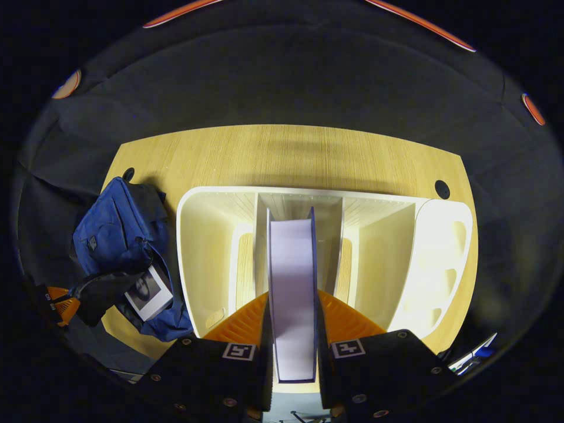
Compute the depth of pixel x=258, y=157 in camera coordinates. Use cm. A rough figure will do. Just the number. 39
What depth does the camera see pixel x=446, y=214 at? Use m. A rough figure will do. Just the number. 0.15
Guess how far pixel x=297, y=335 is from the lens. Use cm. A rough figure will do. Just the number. 11
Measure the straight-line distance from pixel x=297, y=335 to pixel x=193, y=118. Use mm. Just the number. 479
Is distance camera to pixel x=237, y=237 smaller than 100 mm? No
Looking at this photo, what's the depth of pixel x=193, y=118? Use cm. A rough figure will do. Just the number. 36
